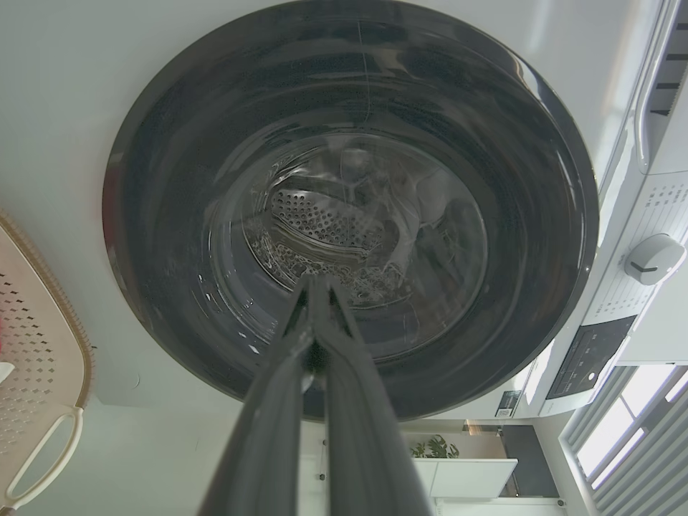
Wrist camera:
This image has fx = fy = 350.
how far away is pixel (550, 144) from the camera in this shot
Use metres. Tell me briefly.
Close to 0.307m.

the depth at pixel (497, 154)? Use metres. Tell me briefly.
About 0.312m from the camera.

Give the 3D distance separating pixel (99, 399) and pixel (69, 400). Use metres. Tell me briefly.
Approximately 0.130m.

